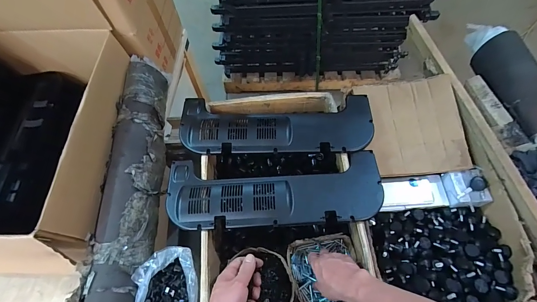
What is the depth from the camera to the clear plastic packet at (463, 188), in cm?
69.9
